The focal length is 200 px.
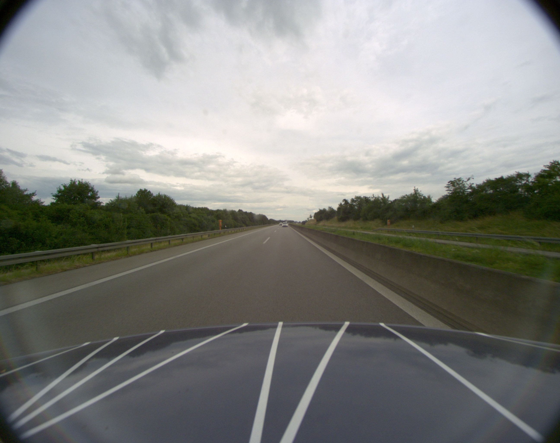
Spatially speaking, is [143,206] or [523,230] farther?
[143,206]

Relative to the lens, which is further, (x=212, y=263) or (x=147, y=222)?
(x=147, y=222)

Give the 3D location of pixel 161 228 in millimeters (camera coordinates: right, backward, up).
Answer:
(-26662, -43734, -1155)

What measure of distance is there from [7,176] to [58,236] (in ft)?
61.4

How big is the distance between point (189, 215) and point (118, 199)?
70.2ft

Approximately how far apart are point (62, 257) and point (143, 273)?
11.1 ft

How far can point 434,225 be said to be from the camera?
26949mm

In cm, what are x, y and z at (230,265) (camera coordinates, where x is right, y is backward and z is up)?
(-199, -775, -166)

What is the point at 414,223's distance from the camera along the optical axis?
32363 mm

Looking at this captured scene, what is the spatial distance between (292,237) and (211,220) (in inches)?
2193

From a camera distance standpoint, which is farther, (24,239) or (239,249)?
(24,239)

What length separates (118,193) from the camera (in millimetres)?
42787

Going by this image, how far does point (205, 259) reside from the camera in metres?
9.13

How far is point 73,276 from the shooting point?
6.73m

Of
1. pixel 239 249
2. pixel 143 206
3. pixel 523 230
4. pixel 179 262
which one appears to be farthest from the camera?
pixel 143 206

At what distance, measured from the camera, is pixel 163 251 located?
12560mm

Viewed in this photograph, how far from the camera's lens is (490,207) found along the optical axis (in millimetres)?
20858

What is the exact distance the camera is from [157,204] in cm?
5315

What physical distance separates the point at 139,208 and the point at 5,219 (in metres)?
25.5

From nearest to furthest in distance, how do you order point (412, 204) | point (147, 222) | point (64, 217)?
point (64, 217) → point (412, 204) → point (147, 222)

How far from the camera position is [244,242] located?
16.8 m

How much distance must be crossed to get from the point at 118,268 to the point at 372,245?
977 cm

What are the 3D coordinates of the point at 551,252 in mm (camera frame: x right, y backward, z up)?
(15713, -11444, -1671)
